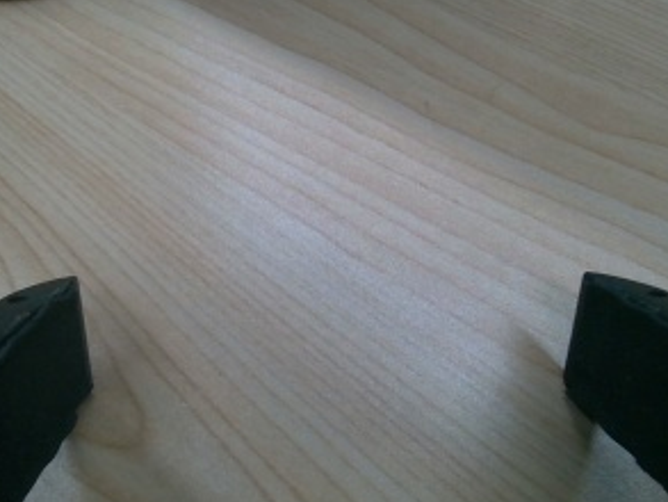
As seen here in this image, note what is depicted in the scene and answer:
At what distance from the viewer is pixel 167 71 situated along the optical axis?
13.0 centimetres

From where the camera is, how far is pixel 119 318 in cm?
9.8

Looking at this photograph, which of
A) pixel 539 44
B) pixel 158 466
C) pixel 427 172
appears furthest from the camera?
pixel 539 44

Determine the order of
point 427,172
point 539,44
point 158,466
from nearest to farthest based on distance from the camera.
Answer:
1. point 158,466
2. point 427,172
3. point 539,44

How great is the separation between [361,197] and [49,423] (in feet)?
0.26

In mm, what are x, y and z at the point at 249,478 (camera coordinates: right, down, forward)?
(-15, 41, 87)

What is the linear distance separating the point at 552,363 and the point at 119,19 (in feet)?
0.47

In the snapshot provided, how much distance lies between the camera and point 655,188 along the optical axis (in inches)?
4.97

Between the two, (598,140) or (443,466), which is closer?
(443,466)

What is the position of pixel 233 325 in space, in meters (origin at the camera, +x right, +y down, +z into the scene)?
(-0.021, 0.015, 0.100)

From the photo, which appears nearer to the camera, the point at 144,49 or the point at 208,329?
the point at 208,329

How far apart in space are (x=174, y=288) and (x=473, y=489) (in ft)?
0.23

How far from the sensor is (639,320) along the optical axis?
73mm

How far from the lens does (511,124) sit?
0.432 ft

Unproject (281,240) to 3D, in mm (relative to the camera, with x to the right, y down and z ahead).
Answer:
(-12, -2, 110)

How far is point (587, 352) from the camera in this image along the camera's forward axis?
0.274 ft

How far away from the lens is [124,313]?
0.324ft

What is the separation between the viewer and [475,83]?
0.14 meters

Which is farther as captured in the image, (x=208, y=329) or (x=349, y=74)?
(x=349, y=74)

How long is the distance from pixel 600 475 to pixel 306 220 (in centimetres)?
7.5

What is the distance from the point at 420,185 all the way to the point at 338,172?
2.0 cm

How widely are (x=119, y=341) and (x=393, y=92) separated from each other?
0.09 m

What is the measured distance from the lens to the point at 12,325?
61 millimetres
